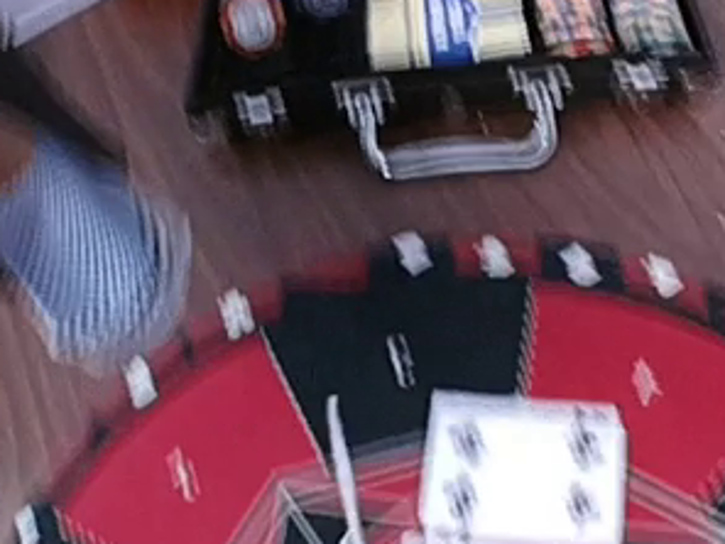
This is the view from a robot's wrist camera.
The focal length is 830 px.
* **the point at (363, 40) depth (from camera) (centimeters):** 47.2
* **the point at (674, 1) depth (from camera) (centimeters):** 43.4
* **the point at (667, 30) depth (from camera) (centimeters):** 42.1
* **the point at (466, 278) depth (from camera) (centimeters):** 40.6
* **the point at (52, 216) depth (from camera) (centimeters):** 25.3
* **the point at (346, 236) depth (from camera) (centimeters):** 43.2
